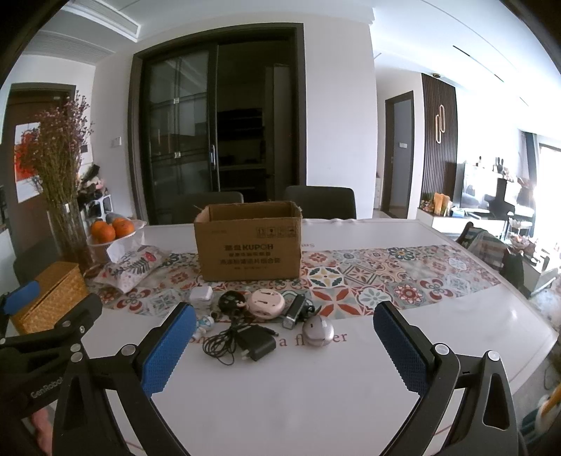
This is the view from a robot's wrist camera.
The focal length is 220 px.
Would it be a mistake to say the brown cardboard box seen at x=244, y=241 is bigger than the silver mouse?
No.
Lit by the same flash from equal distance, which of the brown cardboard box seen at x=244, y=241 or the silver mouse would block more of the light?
The brown cardboard box.
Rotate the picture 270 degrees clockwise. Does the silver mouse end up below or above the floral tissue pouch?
Above.
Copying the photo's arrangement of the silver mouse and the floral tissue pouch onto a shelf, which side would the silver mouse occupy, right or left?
Right.
